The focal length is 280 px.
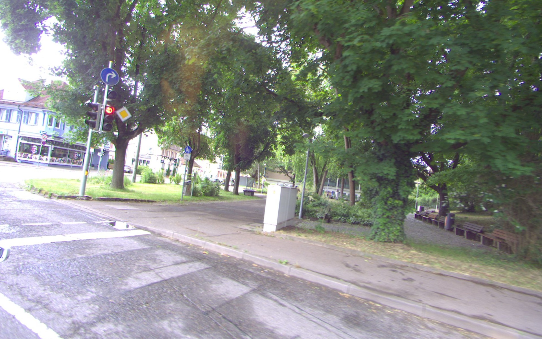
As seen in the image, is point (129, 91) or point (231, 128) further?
point (231, 128)

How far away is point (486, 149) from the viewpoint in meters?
5.93

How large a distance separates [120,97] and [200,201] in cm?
689

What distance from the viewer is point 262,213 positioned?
14.1 meters

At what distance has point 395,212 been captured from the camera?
26.8ft

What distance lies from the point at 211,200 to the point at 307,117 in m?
10.7

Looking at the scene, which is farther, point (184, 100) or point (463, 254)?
point (184, 100)

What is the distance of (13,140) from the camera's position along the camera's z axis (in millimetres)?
36815

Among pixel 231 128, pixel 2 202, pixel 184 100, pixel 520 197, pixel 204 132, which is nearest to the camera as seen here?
pixel 520 197

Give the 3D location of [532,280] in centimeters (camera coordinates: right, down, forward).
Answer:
(530, 203, 567)

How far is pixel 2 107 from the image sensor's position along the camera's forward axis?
37.2 meters

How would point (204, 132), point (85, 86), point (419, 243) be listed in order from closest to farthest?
1. point (419, 243)
2. point (85, 86)
3. point (204, 132)

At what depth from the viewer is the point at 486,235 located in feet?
40.0

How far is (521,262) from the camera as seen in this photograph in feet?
24.3

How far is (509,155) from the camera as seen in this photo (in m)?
5.74

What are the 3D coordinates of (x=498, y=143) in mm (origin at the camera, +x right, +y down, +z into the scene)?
(4749, -671, 5834)

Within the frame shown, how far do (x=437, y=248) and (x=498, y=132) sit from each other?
12.8 feet

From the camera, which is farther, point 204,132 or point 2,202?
point 204,132

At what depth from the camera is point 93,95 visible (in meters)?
12.1

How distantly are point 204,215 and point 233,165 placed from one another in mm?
16794

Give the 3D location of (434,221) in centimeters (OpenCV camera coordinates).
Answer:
(1175, 307, 2023)

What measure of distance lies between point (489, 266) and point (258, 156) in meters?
21.5

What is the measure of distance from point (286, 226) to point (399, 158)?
3.96 m
